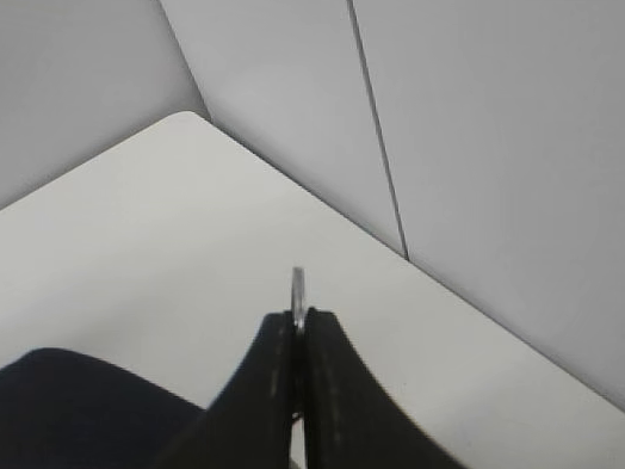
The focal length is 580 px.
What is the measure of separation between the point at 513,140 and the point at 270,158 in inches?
14.33

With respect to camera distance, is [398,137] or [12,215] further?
[12,215]

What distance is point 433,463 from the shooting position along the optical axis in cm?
6.9

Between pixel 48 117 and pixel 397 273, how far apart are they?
17.85 inches

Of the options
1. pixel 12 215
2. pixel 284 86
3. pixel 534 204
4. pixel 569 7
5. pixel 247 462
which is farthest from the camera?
pixel 12 215

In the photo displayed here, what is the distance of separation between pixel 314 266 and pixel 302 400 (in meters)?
0.338

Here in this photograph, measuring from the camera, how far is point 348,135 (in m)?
0.402

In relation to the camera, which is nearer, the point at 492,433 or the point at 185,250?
the point at 492,433

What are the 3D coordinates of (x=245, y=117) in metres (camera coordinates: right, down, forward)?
(-0.069, -0.120, 0.596)

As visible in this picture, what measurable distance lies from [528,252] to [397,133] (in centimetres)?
10.1

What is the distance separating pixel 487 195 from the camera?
0.981ft

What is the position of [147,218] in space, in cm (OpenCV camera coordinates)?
(-15.9, -1.5, 56.1)

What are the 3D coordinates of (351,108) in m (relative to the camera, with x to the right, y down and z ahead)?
(0.025, -0.081, 0.375)

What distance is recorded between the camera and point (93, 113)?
673 mm

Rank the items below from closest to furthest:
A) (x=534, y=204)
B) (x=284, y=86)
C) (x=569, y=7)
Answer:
(x=569, y=7)
(x=534, y=204)
(x=284, y=86)

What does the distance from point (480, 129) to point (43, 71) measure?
0.519 meters

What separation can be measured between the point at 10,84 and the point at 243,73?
268 mm

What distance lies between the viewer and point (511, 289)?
328 millimetres

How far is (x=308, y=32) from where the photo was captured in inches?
14.60

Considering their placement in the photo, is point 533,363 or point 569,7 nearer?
point 569,7

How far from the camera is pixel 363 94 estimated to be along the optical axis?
1.158 ft

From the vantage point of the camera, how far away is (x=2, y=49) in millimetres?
592

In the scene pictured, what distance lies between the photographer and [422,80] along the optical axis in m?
0.292
